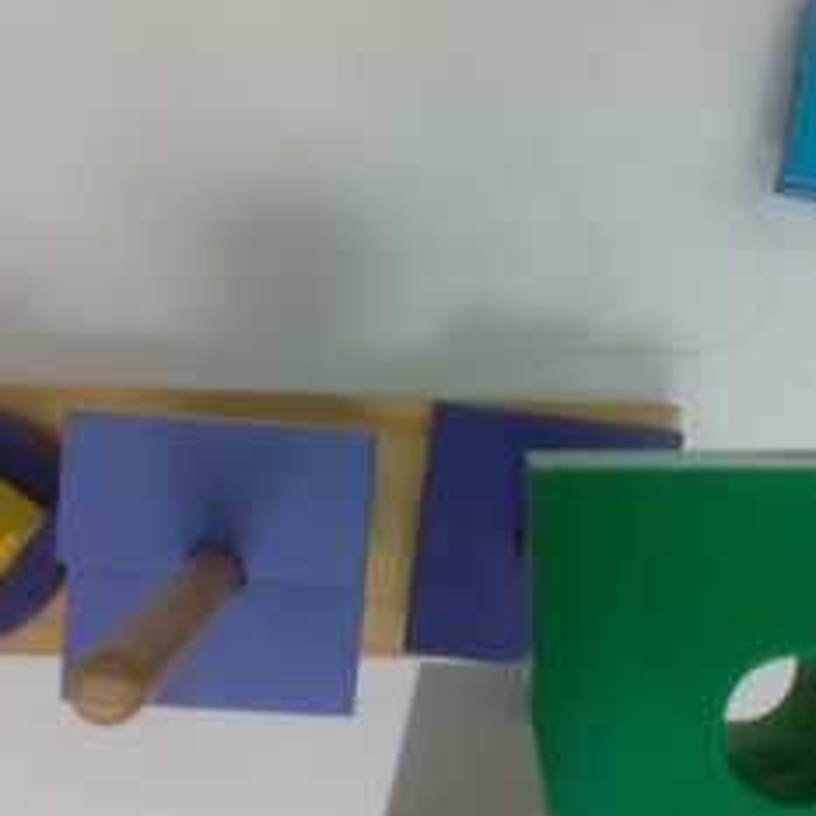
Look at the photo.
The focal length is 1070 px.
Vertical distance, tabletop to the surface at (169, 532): 8.9 cm
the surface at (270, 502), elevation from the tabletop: 8.9 cm
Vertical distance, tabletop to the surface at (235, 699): 7.8 cm
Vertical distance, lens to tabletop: 36.8 cm
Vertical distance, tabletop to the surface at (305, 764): 0.0 cm
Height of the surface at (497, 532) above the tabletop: 3.5 cm
